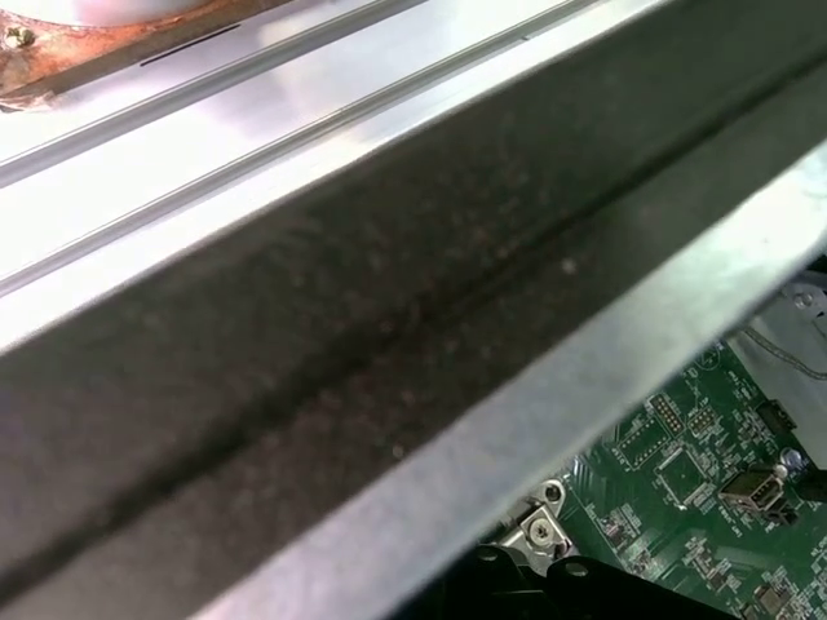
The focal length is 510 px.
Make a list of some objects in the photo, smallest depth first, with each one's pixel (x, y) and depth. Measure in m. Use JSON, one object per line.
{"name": "silver metal bracket", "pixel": [534, 535], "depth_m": 0.165}
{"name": "green circuit board", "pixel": [645, 500], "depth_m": 0.181}
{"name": "copper plate", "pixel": [60, 58], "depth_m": 0.190}
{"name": "silver grooved metal panel", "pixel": [135, 168], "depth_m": 0.195}

